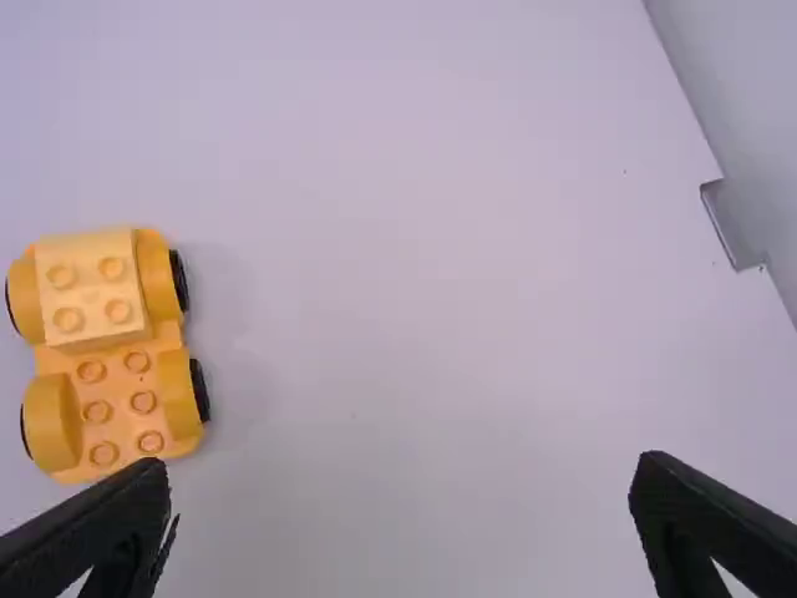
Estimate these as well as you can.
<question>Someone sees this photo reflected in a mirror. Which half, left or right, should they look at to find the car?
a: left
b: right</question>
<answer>b: right</answer>
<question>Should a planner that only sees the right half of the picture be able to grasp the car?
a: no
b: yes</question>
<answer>a: no</answer>
